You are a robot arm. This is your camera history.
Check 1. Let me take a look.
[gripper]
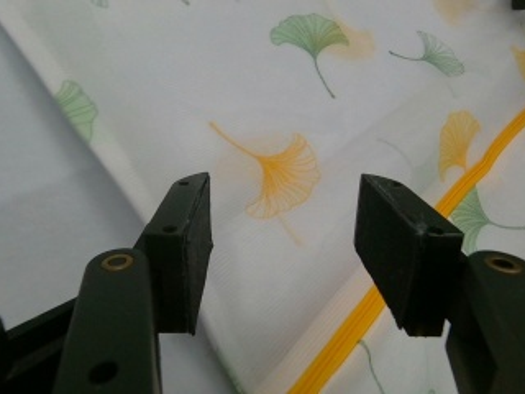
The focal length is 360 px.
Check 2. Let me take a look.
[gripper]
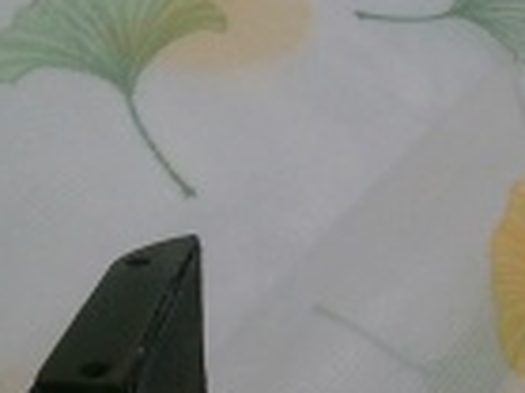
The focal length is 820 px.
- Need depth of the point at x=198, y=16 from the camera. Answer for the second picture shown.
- approximately 0.209 m
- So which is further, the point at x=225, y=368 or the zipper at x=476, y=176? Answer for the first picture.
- the zipper at x=476, y=176
